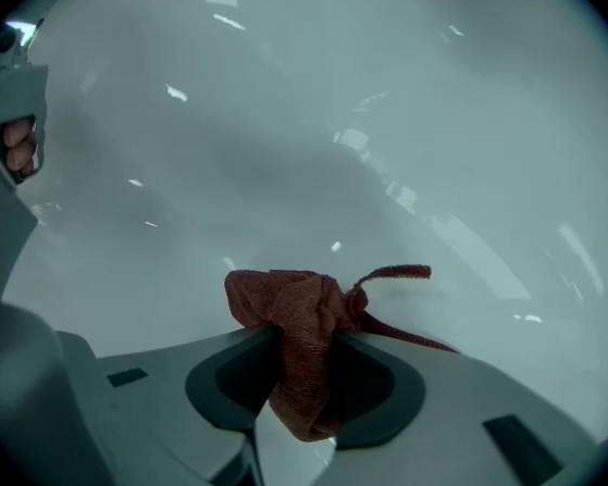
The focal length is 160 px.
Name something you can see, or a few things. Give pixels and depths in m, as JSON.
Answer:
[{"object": "red-brown cloth", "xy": [290, 309], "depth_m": 0.087}]

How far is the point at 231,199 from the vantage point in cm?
13.6

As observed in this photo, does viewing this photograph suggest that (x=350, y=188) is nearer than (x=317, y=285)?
No

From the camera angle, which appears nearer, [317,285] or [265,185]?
[317,285]

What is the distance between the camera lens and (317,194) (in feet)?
0.45

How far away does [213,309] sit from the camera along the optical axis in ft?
0.46

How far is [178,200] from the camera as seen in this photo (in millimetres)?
136

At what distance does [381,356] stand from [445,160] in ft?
0.51

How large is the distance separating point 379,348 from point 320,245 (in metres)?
0.09

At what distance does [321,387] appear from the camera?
0.08 metres

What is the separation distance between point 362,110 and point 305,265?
0.15 meters

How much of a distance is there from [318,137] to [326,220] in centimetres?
7.5

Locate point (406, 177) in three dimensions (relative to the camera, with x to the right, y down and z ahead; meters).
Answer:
(0.083, -0.054, 0.117)

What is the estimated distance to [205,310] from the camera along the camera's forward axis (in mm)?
140

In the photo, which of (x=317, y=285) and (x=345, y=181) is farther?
(x=345, y=181)

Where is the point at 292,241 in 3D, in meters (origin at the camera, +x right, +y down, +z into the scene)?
(-0.010, -0.001, 0.140)

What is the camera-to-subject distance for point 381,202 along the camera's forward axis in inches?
4.89

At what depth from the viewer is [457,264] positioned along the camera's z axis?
113mm
